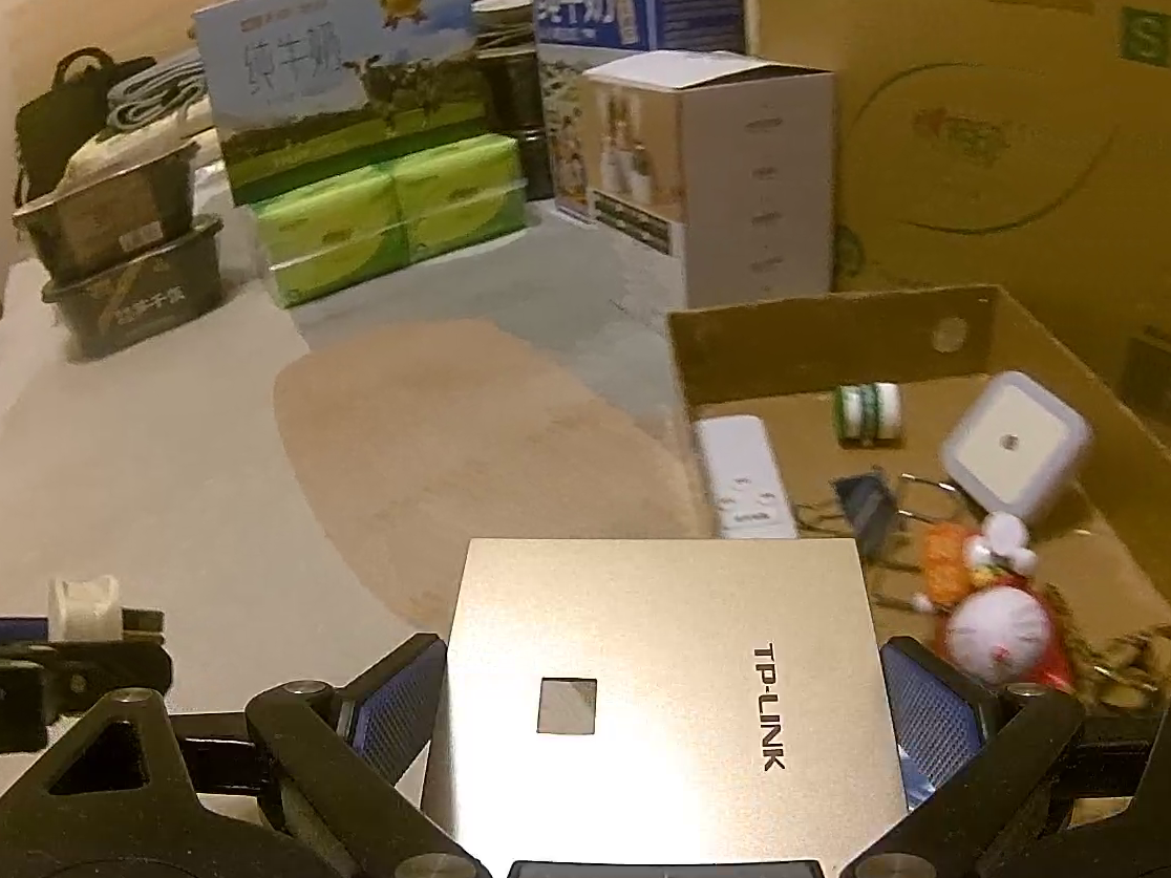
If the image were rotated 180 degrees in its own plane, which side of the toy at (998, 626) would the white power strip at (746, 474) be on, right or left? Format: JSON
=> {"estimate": "right"}
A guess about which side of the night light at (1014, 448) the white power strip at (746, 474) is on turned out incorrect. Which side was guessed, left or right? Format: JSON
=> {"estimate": "right"}
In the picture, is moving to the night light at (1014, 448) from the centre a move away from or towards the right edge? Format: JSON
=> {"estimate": "towards"}
